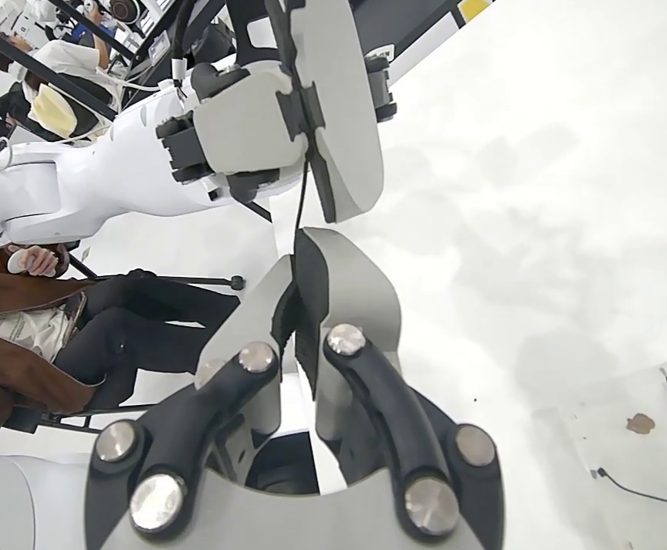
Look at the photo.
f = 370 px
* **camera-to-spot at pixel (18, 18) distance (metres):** 2.052
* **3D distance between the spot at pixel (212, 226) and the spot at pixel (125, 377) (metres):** 0.740
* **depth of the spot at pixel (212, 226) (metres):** 1.565
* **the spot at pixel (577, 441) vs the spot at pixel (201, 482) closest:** spot at pixel (201, 482)
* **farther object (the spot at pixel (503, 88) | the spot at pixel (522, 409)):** spot at pixel (503, 88)
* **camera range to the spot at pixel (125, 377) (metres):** 1.005
